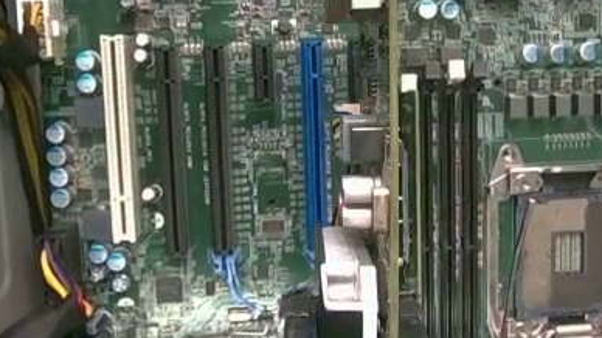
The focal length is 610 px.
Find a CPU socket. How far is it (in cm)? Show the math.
Position in the image: (565, 222)
Opposite edges: (563, 164), (570, 336)
Size in the image = √((570 − 563)² + (336 − 164)²) = 172 px
Actual size ≈ 8.1 cm
Depth = focal length × actual size ÷ size in the image = 610 × 8.1 ÷ 172 = 28.7 cm
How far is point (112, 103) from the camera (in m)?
0.25
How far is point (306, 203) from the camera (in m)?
0.27
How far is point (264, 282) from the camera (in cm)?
27.3
